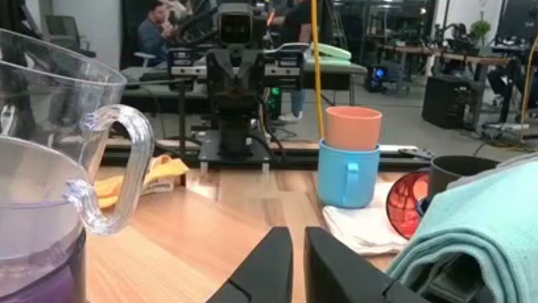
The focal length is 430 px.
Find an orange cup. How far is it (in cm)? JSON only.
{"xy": [354, 121], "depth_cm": 56.8}
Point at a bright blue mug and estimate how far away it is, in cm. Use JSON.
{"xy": [348, 167], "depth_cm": 57.8}
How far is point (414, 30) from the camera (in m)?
5.578
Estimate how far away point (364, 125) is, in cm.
57.1
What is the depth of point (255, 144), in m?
0.812
